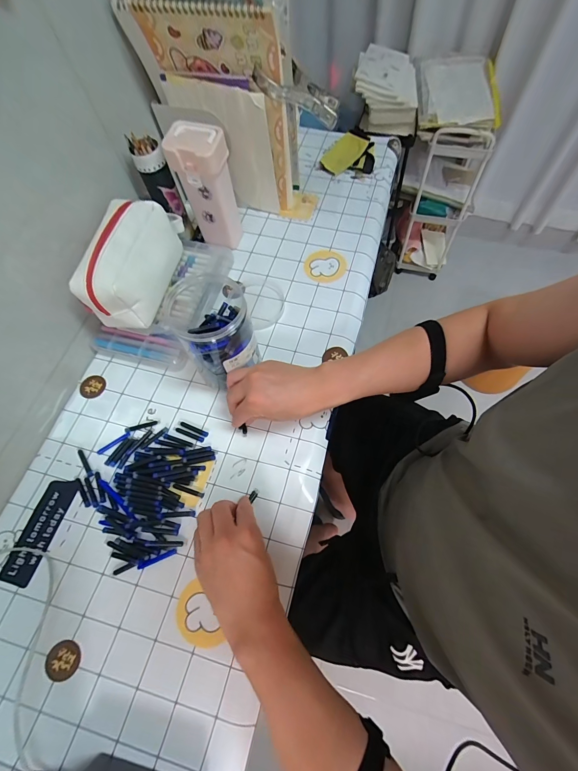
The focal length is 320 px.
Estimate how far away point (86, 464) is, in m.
0.461
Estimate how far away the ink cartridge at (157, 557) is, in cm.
41.1
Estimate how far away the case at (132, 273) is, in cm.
46.7
